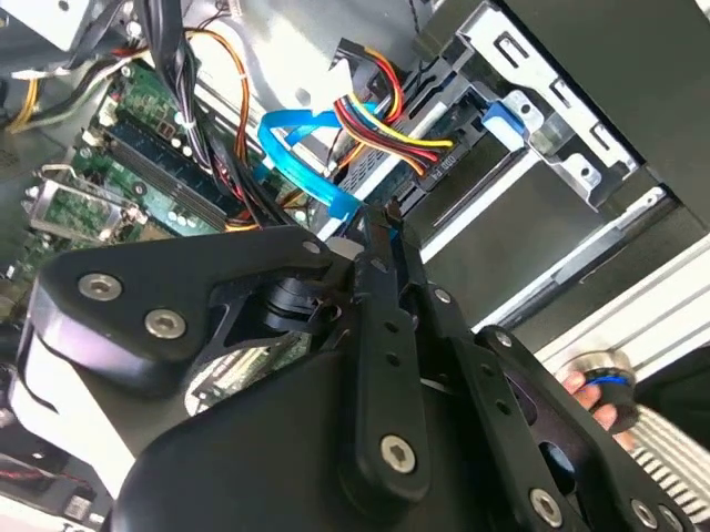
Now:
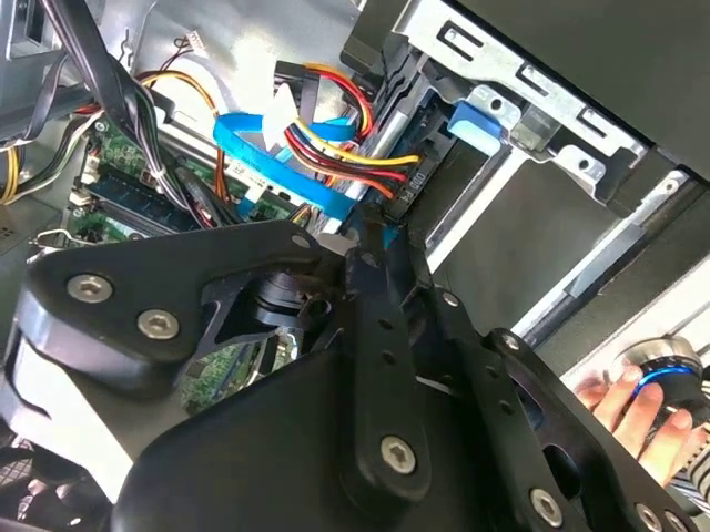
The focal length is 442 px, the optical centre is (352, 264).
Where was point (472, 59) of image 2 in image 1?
[517, 67]
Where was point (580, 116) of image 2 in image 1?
[592, 130]
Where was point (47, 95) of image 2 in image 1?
[99, 30]
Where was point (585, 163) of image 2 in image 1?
[586, 171]
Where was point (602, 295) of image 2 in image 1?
[583, 283]
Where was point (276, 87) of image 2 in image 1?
[335, 60]
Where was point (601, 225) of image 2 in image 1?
[590, 225]
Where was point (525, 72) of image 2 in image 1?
[557, 85]
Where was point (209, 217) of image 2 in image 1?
[229, 178]
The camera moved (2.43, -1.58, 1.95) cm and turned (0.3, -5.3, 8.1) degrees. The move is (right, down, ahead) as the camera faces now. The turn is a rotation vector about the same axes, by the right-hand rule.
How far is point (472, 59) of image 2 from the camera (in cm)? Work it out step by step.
Match in image 1: (517, 67)
Lens distortion: small
Without the rotation = (517, 67) rotated by (-0.3, 5.3, -8.1) degrees = (534, 38)
Disparity in x = 534 - 472 = 62 px
Pixels from centre = 534 - 352 = 182 px
Depth = (focal length · move right - pixels from centre · move ahead) / disparity = (442 · 2.43 - 182 · 1.95) / 62 = (1074.06 - 354.9) / 62 = 719.16 / 62 = 11.6 cm
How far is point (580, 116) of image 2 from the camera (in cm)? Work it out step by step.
Match in image 1: (592, 130)
Lens distortion: small
Without the rotation = (592, 130) rotated by (-0.3, 5.3, -8.1) degrees = (624, 88)
Disparity in x = 624 - 580 = 44 px
Pixels from centre = 624 - 352 = 272 px
Depth = (focal length · move right - pixels from centre · move ahead) / disparity = (442 · 2.43 - 272 · 1.95) / 44 = (1074.06 - 530.4) / 44 = 543.66 / 44 = 12.4 cm
